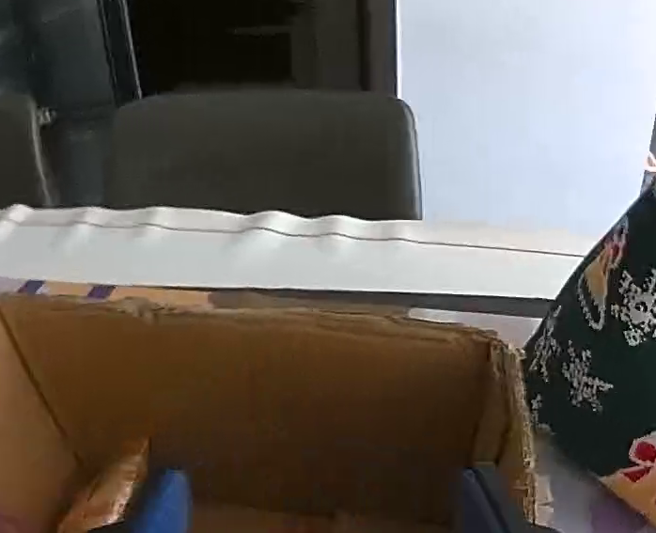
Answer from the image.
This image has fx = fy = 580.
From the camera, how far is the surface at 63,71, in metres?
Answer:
1.558 metres
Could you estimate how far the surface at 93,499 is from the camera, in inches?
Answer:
10.3 inches
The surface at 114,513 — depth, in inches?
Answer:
9.9 inches
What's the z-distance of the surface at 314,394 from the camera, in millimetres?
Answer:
240 millimetres
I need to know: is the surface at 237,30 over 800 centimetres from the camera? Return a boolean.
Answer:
false
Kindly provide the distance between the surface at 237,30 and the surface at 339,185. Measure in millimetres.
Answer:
2955 millimetres
